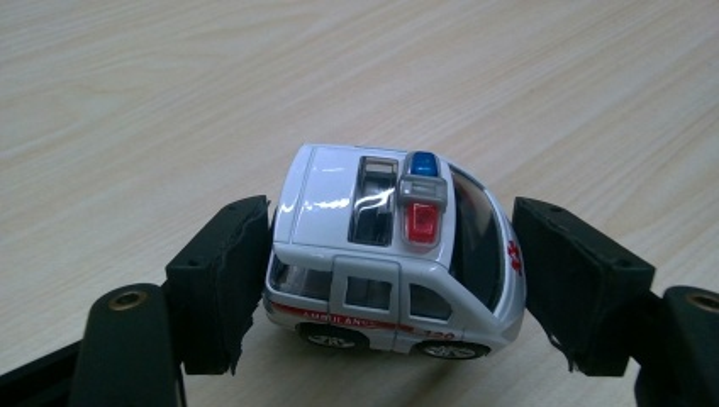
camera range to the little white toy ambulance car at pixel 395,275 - 72mm
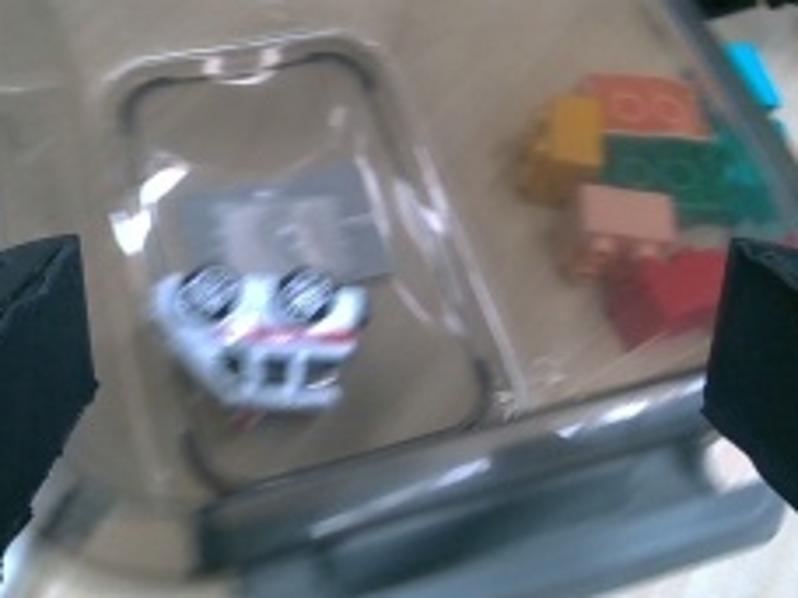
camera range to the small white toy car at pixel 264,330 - 221mm
